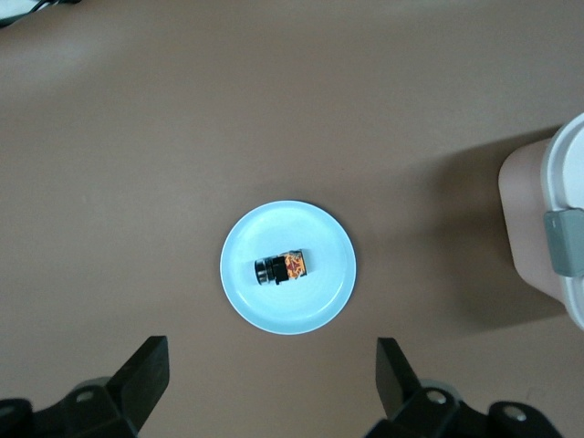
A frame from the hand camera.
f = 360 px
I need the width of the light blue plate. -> 185 mm
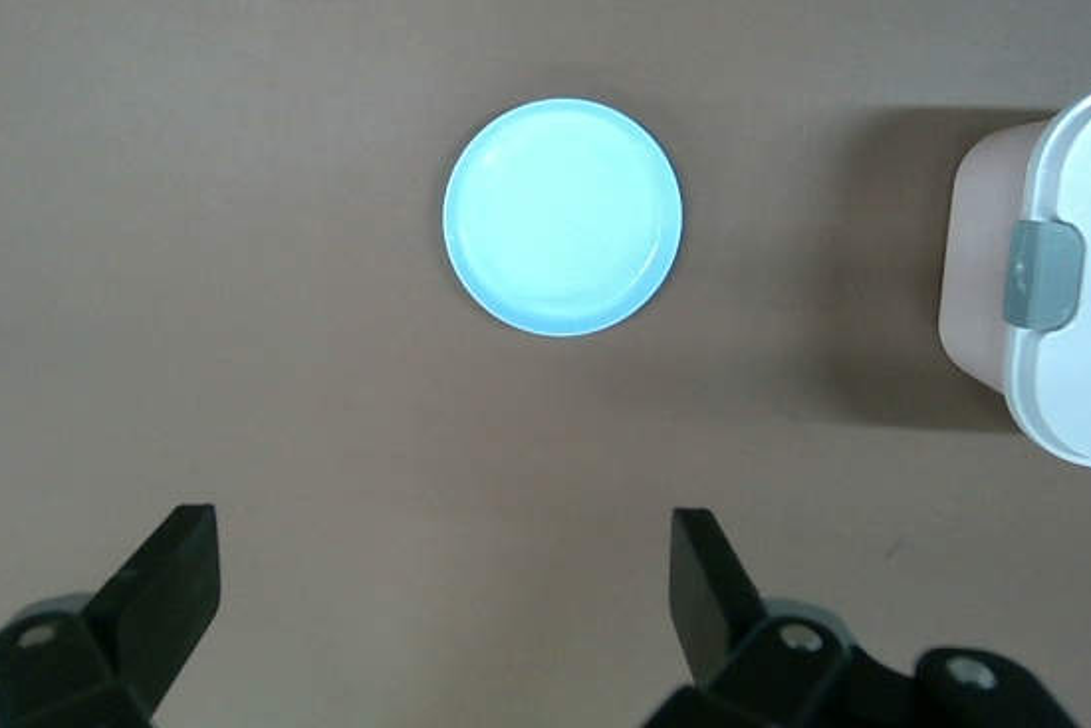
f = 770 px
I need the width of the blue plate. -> 184 mm
